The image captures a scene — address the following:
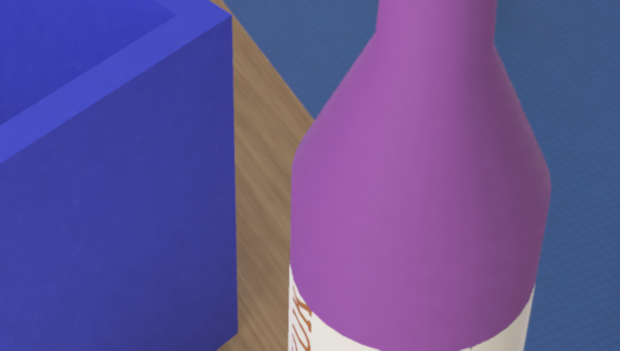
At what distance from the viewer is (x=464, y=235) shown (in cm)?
44.0

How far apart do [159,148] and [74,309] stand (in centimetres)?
6.6

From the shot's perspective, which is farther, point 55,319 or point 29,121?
point 55,319

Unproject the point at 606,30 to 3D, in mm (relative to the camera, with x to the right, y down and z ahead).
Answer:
(361, -177, 1953)

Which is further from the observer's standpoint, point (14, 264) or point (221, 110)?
point (221, 110)

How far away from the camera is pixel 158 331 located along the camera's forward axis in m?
0.62

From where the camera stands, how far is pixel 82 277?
55.8 cm

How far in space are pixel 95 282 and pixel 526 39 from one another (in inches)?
56.20

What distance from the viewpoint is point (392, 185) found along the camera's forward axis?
1.426 ft

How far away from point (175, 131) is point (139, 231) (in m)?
0.04

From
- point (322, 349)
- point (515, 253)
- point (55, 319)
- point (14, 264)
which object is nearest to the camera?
point (515, 253)

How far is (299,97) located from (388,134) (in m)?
1.43

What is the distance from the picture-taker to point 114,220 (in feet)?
1.82

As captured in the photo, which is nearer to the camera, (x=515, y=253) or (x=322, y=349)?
(x=515, y=253)

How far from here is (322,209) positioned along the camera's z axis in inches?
17.73

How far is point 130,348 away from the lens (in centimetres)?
60.7

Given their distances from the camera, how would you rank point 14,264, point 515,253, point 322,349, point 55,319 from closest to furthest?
point 515,253, point 322,349, point 14,264, point 55,319

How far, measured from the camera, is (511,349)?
48.9 centimetres

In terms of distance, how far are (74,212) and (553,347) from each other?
1126mm

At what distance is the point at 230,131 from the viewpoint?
58.2 centimetres

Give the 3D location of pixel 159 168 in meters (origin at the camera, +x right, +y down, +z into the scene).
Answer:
(-0.053, -0.002, 0.559)

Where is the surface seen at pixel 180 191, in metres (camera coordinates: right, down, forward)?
(-0.047, 0.006, 0.577)

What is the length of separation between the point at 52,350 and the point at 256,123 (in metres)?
0.22
